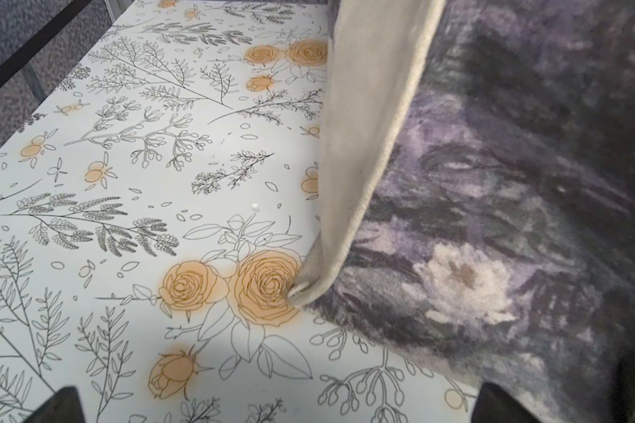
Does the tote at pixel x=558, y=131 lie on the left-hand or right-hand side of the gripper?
Pretty sure it's right.
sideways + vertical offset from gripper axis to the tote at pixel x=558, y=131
Go 90 millimeters right and 43 millimeters up.
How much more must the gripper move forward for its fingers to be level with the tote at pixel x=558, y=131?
Looks like 56 millimeters.
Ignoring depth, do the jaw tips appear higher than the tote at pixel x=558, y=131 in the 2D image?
No.
